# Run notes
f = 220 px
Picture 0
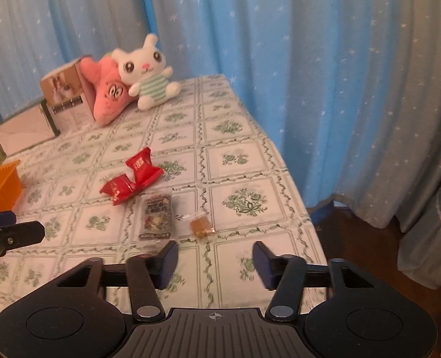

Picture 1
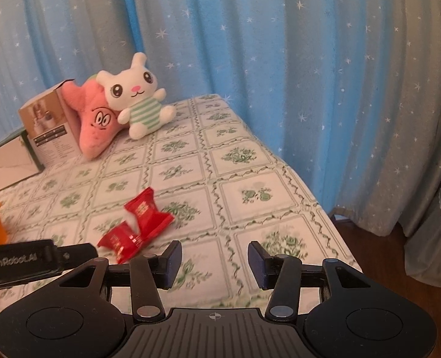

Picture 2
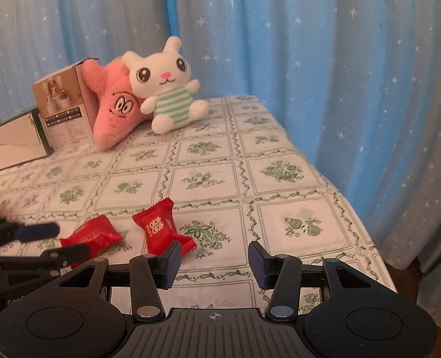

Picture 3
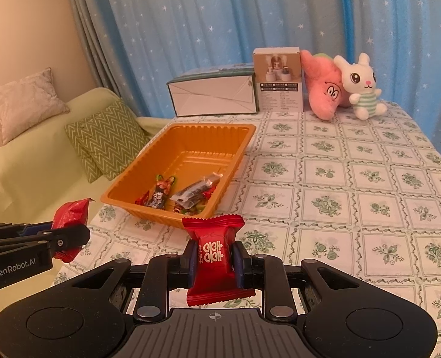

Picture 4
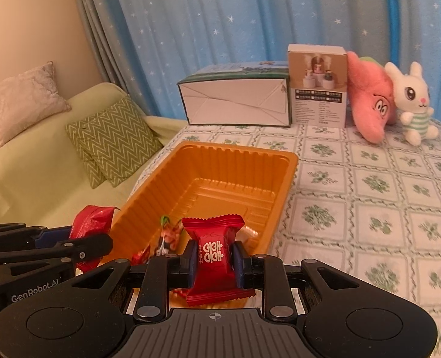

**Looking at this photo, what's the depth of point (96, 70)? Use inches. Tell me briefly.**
It's 49.8 inches away.

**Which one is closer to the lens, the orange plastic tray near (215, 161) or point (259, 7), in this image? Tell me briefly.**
That's the orange plastic tray near (215, 161).

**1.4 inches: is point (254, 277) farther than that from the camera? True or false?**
True

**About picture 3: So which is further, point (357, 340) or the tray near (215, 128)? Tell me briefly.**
The tray near (215, 128) is the more distant one.

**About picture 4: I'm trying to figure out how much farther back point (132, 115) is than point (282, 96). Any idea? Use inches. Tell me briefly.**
Roughly 26.2 inches farther from the camera.

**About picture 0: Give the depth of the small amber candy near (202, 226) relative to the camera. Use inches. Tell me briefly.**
I'd estimate 9.7 inches.

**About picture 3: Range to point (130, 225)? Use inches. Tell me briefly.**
About 15.3 inches.

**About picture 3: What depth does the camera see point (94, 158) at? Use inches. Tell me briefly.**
Around 44.5 inches.

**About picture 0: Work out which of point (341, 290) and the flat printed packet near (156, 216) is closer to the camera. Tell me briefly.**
It's point (341, 290).

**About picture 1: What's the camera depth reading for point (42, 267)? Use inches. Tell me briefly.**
4.0 inches, roughly.

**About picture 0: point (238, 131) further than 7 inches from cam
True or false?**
True

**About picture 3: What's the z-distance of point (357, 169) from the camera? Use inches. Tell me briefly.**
15.5 inches.

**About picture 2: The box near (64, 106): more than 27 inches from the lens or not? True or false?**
False

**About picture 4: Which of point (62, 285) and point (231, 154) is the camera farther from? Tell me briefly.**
Farther: point (231, 154)

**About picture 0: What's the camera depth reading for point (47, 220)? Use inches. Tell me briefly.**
11.6 inches or so.

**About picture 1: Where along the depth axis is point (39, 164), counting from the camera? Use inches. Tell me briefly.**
18.1 inches.

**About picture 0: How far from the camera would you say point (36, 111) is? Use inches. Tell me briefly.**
Close to 18.6 inches.

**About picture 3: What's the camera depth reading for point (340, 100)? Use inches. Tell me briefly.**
Somewhere near 22.6 inches.

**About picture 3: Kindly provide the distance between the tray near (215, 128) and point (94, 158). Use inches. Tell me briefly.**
37.1 inches

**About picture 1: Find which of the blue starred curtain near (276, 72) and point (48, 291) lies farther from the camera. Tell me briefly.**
The blue starred curtain near (276, 72) is the more distant one.

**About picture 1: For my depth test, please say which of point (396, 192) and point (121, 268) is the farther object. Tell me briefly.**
The more distant is point (396, 192).

